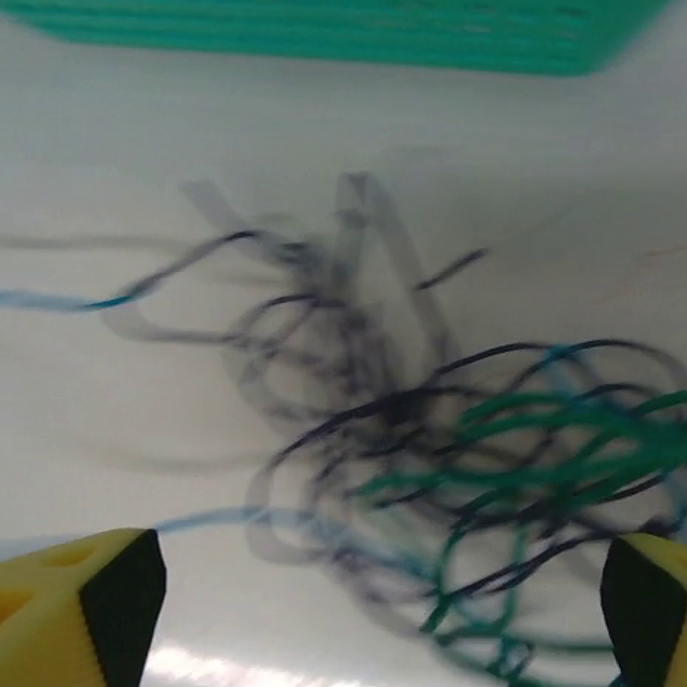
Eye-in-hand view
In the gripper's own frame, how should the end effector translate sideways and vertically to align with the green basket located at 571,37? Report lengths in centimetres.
4.5 centimetres right; 7.8 centimetres up
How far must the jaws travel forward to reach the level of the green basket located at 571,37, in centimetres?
9.2 centimetres
